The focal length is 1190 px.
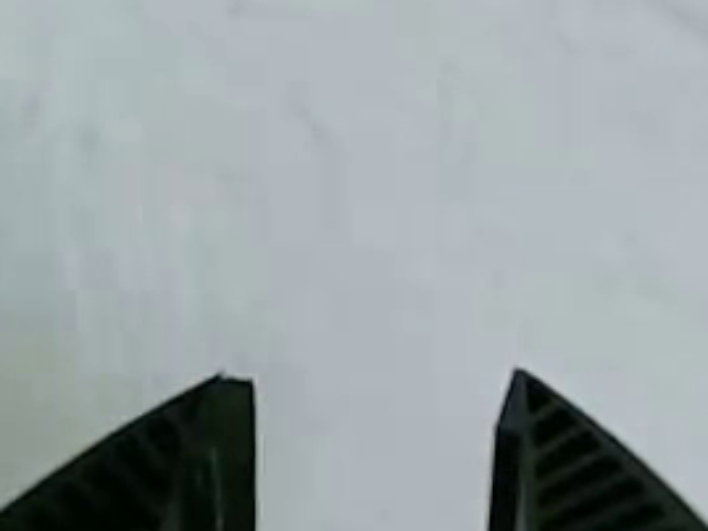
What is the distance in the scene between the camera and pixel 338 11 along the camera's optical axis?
0.25 meters

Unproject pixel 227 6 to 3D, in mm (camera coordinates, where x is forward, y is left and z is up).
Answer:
(258, 28, 57)

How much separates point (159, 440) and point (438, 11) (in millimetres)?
148

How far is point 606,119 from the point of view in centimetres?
23.4

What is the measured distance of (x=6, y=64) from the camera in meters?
0.27

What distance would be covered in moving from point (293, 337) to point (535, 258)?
0.167 feet

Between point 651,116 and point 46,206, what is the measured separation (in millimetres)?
128

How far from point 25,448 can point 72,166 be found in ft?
0.20

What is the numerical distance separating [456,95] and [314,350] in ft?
0.19

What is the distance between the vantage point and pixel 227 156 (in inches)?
9.91

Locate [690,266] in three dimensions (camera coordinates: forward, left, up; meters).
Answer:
(0.227, -0.062, 0.000)

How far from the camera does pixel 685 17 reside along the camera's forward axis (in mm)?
233

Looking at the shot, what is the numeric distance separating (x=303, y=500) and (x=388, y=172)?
68mm

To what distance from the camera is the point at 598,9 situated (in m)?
0.24

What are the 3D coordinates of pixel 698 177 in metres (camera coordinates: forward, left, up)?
(0.229, -0.065, 0.017)

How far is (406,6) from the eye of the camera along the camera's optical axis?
9.75 inches

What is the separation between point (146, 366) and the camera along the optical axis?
0.25m

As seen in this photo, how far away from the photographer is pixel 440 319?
0.778 ft
